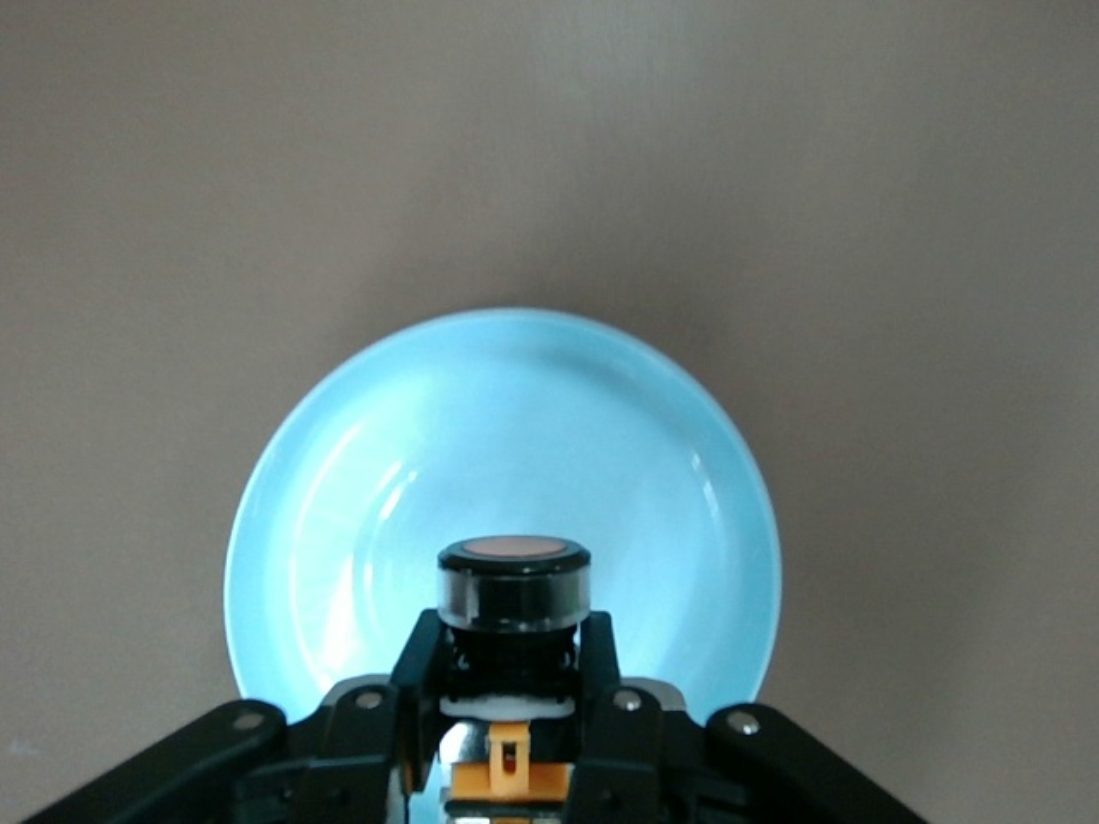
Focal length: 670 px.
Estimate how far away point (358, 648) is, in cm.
22.5
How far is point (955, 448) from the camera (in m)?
0.264
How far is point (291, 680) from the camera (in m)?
0.219
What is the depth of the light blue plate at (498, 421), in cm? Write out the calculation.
Real size ~ 17.8 cm
Edges: (237, 515), (771, 513)
Size in pixels = sqrt((771 - 237)**2 + (515 - 513)**2) = 534 px
Distance from the camera = focal length * real size / size in pixels = 670 * 17.8 / 534 = 22.3 cm
